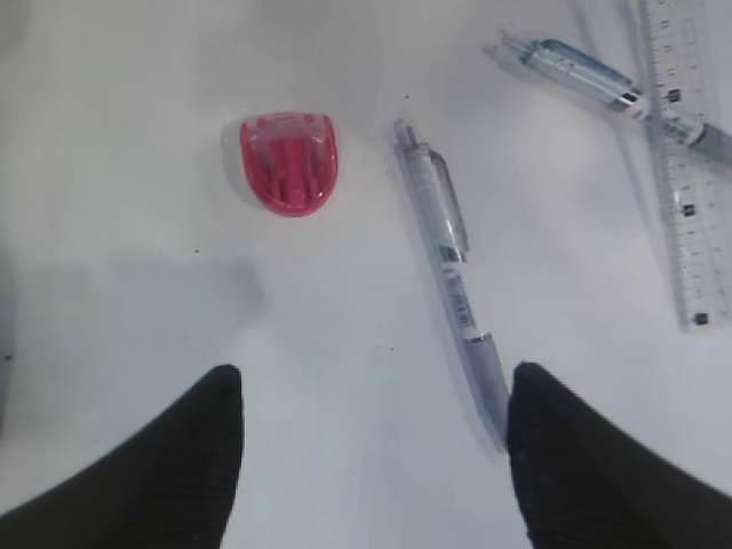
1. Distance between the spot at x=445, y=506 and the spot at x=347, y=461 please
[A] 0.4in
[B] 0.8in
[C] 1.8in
[C] 1.8in
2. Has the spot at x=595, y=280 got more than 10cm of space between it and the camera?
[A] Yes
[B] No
[A] Yes
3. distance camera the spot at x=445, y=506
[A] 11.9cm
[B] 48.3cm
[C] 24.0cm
[C] 24.0cm
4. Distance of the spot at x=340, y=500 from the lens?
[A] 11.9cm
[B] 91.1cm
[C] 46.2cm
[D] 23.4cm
[D] 23.4cm
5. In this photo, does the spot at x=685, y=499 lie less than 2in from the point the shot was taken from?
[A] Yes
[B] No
[B] No
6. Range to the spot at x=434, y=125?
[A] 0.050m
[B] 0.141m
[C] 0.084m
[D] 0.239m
[D] 0.239m
